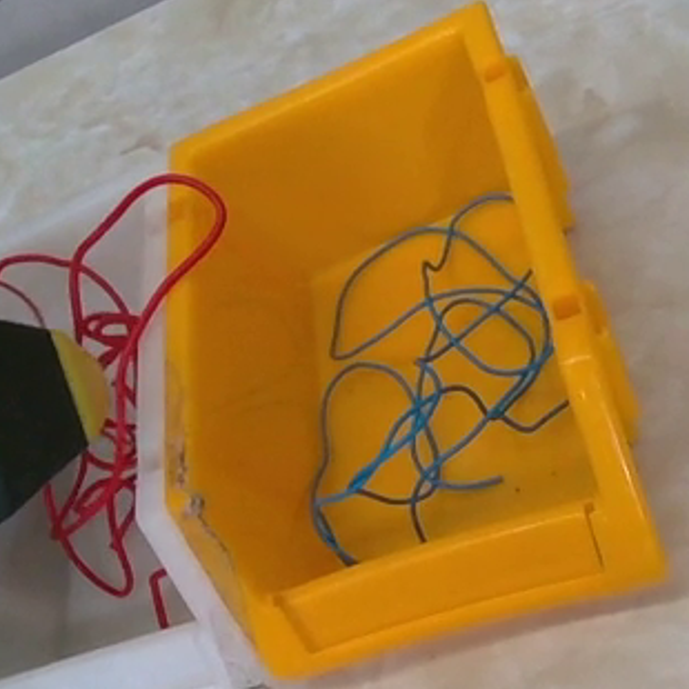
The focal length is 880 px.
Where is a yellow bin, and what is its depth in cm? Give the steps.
Pixel: (474, 550)
Edge pixels: (141, 429), (593, 287)
Span in the image = sqrt((593 - 141)^2 + (429 - 287)^2) = 474 px
Actual span ≈ 13.4 cm
Depth = focal length * actual span / span in the image = 880 * 13.4 / 474 = 24.9 cm
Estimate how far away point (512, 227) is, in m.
0.327
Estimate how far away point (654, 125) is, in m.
0.325
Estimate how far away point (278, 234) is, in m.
0.328
